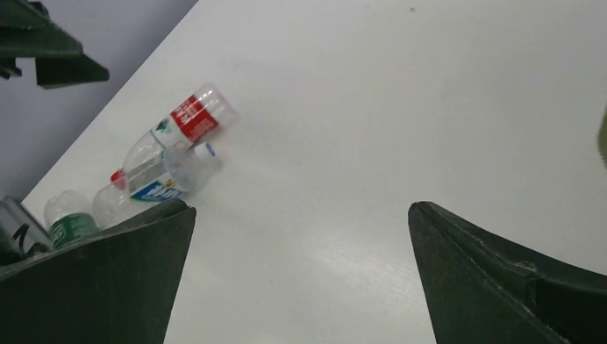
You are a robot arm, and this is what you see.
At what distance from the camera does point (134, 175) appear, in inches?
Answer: 22.3 in.
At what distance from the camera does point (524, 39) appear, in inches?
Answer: 20.0 in.
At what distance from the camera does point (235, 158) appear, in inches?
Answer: 23.5 in.
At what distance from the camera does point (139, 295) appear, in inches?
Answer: 4.1 in.
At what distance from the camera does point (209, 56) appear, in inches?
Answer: 29.6 in.
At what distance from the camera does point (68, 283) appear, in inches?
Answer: 2.9 in.
